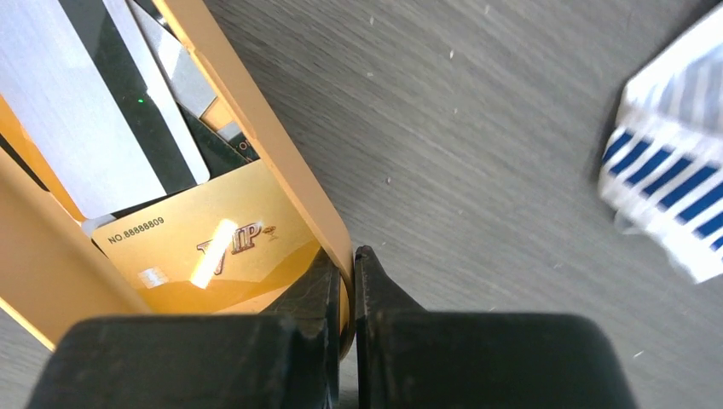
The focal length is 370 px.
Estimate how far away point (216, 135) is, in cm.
14.8
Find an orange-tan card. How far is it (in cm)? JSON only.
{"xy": [216, 246], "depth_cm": 15.1}
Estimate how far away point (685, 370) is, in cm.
25.2
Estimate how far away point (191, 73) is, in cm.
14.6
